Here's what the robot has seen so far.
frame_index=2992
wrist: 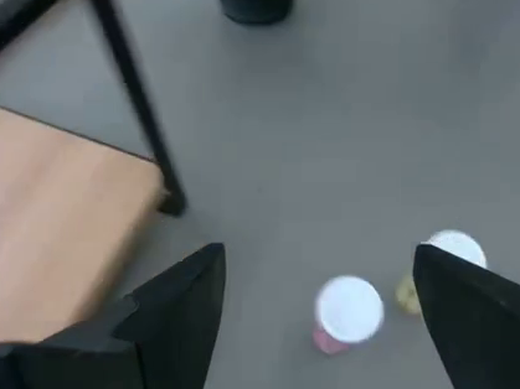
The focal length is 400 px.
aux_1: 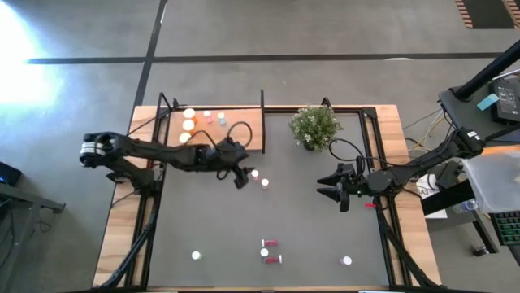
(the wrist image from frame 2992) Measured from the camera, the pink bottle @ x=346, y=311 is 16.8 centimetres away.
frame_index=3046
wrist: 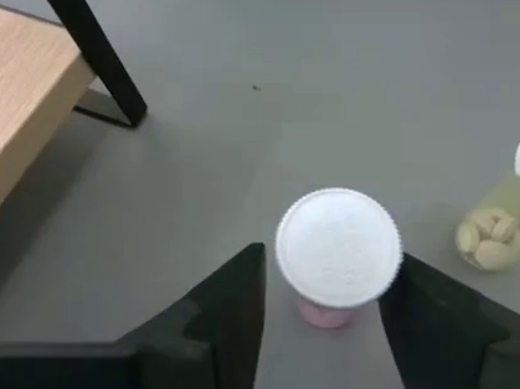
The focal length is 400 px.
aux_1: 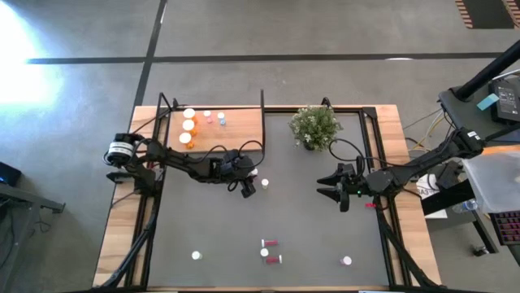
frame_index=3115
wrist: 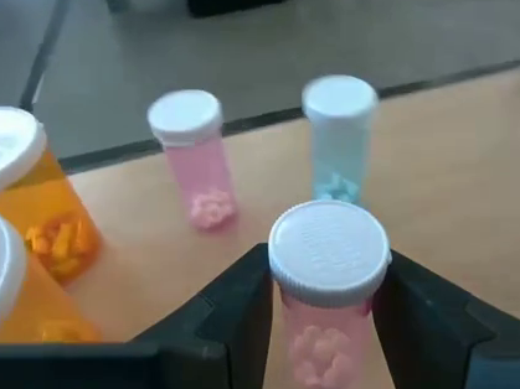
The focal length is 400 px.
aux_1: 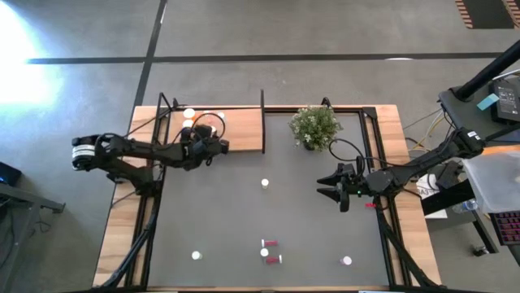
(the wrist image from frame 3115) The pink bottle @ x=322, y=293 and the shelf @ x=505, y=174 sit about 16.5 centimetres from each other.
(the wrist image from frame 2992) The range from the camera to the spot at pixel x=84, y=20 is 35.0 centimetres.
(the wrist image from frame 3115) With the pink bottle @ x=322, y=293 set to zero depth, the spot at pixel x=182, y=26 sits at 222.9 centimetres.
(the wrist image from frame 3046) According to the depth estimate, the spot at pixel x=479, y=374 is 5.7 centimetres from the camera.
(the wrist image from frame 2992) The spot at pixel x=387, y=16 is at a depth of 34.1 centimetres.
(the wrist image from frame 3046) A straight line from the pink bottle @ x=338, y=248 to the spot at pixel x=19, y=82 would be 11.8 centimetres long.
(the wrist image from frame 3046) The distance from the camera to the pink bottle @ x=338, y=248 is 8.4 centimetres.
